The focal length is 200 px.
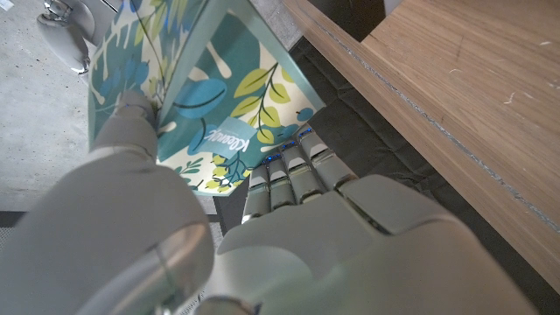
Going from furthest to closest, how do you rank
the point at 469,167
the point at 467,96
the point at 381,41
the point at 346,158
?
the point at 346,158 → the point at 469,167 → the point at 381,41 → the point at 467,96

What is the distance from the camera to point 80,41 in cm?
27.9

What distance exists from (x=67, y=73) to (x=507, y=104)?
109.9 cm

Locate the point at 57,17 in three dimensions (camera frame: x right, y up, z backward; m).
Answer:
(-0.293, 0.179, -0.264)

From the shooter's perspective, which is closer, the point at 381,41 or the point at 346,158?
the point at 381,41

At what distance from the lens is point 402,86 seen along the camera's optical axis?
0.37 m

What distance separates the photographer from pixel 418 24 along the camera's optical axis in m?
0.22

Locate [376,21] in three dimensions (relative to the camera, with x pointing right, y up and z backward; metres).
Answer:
(0.072, 0.093, -0.140)

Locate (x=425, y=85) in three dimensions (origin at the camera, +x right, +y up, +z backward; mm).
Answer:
(224, 106, -293)

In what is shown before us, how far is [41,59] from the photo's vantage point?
2.084ft

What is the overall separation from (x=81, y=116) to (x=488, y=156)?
1234 mm

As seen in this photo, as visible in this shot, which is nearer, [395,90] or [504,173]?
[504,173]

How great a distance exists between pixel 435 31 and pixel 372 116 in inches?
19.66

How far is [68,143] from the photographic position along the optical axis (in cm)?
86.3

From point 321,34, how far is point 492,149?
522 millimetres

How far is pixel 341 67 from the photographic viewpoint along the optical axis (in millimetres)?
691

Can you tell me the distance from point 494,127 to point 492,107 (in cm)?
3.3

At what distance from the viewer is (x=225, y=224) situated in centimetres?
96.3

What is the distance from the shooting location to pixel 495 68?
17.3cm

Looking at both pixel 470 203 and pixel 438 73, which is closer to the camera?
pixel 438 73

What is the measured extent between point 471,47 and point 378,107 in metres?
0.47

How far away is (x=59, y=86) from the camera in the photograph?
704mm

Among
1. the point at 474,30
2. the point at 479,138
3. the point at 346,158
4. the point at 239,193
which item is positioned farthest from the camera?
the point at 239,193
